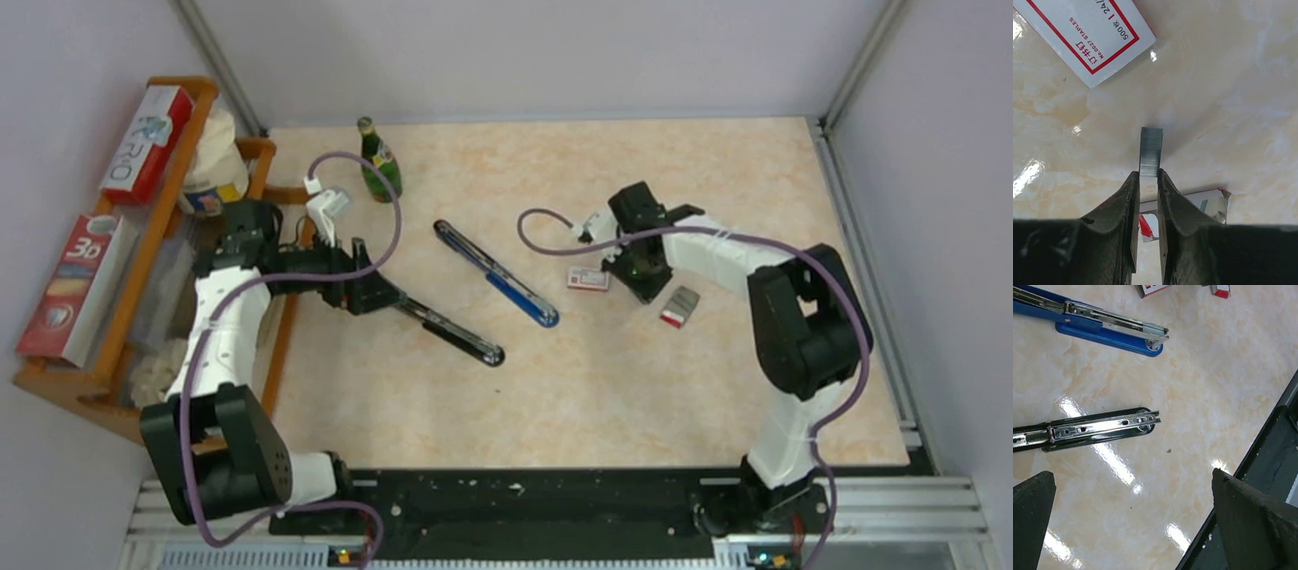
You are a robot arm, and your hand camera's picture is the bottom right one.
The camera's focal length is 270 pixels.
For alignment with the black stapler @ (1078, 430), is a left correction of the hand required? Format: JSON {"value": true}
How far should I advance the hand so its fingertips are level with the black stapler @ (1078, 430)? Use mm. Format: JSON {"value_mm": 111}
